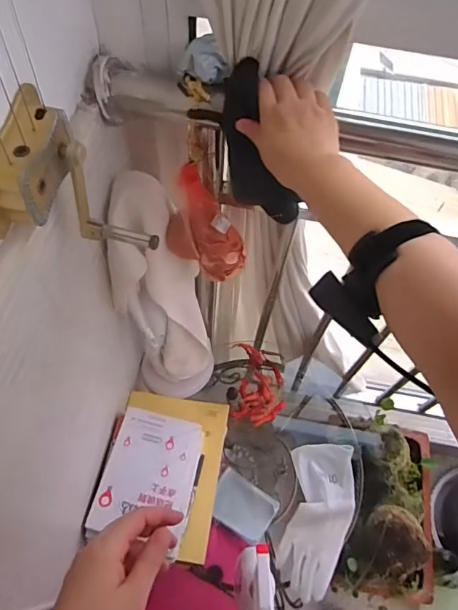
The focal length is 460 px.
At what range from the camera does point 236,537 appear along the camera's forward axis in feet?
3.774

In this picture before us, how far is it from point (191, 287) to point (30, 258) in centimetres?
37.8

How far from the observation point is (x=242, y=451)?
4.872 feet

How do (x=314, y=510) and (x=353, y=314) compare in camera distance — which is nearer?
(x=353, y=314)

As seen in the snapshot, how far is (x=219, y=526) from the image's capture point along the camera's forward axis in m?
1.145

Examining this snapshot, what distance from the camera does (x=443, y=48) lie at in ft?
1.591

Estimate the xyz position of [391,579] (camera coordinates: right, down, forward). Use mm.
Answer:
(378, 636, 1109)

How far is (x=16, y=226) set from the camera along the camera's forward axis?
430mm

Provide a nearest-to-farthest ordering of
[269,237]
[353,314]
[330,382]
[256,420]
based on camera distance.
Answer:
[353,314]
[269,237]
[256,420]
[330,382]

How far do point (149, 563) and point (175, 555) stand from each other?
0.510 metres

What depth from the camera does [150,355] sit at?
3.230ft

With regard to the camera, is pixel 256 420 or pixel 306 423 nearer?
pixel 256 420

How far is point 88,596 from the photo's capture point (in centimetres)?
36.6

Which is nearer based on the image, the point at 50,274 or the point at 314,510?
the point at 50,274

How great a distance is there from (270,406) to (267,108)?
660 mm

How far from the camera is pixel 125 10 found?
50.3 cm

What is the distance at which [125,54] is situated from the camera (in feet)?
1.810

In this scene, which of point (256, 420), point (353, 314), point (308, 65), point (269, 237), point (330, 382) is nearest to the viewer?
point (353, 314)

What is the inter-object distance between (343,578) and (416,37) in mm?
1127

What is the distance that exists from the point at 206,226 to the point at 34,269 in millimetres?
264

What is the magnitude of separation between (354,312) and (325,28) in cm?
30.4

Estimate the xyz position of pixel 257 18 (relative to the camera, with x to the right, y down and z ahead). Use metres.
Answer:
(0.030, -0.295, 0.462)

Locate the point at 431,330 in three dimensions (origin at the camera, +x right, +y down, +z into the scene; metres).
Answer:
(0.141, 0.017, 0.320)
